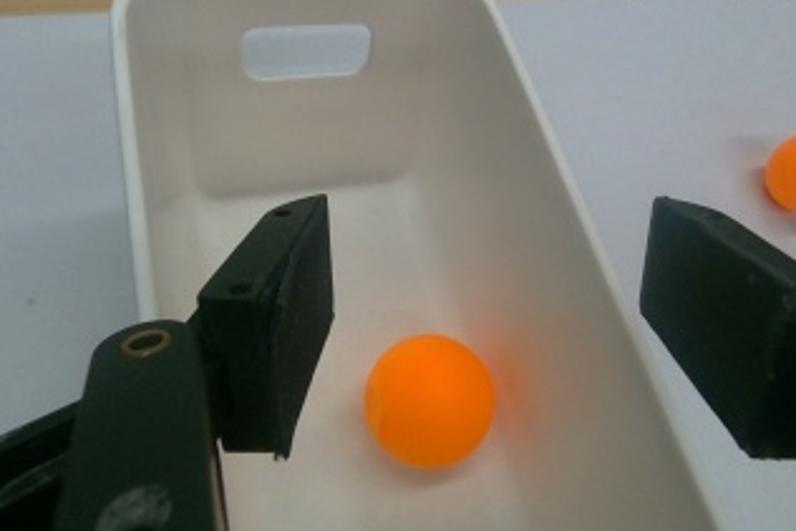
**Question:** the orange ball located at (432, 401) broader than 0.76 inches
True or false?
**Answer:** True

